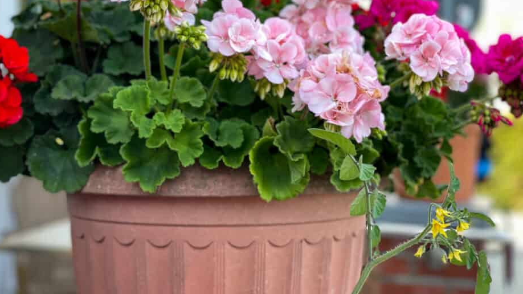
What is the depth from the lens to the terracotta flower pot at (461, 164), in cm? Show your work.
Edges: (393, 175), (475, 175)
Physical size across the line of sight ≈ 27.3 cm
Apparent size = 475 - 393 = 82 px
Focal length ≈ 800 px
Depth = focal length * physical size / apparent size = 800 * 27.3 / 82 = 266.3 cm
